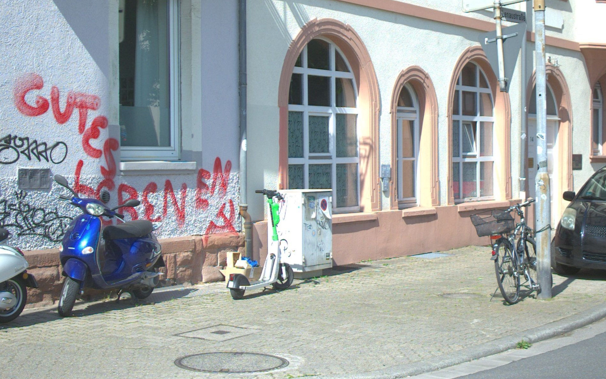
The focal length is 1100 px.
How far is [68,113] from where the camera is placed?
445 inches

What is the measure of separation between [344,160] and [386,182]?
936 millimetres

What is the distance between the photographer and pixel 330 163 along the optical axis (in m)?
15.6

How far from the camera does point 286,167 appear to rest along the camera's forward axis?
14.4 metres

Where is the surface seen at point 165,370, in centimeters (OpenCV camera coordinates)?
(-103, 135, 819)

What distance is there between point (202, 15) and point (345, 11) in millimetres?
3078

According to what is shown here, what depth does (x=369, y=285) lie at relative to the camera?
13497mm

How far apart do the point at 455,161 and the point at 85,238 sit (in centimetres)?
902

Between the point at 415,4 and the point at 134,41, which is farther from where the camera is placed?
the point at 415,4

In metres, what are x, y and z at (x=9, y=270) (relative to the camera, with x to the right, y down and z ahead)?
(-2.55, 0.70, 9.50)

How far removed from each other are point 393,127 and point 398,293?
445 centimetres

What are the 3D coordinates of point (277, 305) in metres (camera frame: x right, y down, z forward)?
(-0.27, 1.22, 11.55)

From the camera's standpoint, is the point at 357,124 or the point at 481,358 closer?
the point at 481,358

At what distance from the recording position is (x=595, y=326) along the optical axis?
10613 millimetres

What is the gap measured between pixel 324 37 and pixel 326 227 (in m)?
2.84

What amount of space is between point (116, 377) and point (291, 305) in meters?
3.79

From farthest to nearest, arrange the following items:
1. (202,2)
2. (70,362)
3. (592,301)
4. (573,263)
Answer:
(573,263) > (202,2) > (592,301) > (70,362)

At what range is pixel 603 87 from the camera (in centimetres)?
2388

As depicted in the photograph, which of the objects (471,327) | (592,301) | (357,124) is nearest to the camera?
(471,327)

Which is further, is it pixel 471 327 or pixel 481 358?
pixel 471 327

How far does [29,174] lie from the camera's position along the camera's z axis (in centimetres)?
1090

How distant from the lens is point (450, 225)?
1807 cm

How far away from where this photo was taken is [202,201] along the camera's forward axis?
1304 centimetres
